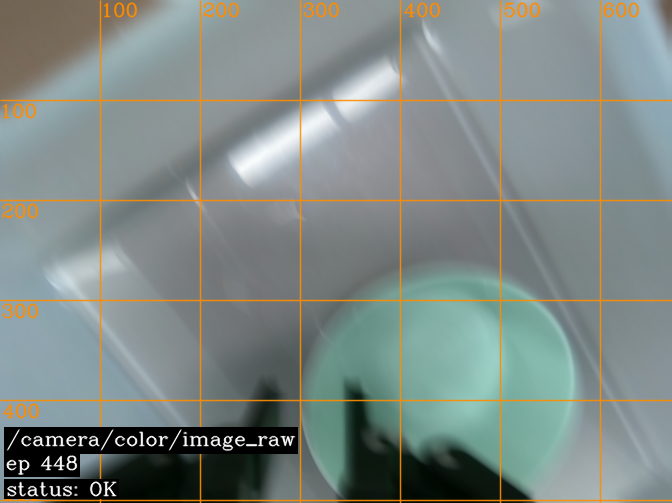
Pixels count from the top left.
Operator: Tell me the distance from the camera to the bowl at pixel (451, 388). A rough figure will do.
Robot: It's roughly 21 cm from the lens.
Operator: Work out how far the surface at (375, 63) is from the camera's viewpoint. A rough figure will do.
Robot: I'd estimate 19 cm.
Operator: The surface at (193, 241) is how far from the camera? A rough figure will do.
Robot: It's roughly 20 cm from the lens.
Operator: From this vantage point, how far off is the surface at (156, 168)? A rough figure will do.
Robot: About 19 cm from the camera.
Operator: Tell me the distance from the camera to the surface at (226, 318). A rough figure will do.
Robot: The depth is 20 cm.
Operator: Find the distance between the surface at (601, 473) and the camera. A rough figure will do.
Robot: It's about 24 cm away.
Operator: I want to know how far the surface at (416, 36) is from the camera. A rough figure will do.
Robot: I'd say 19 cm.
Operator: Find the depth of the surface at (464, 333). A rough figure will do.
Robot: The surface at (464, 333) sits about 21 cm away.
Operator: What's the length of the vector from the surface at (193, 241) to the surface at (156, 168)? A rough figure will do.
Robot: About 4 cm apart.
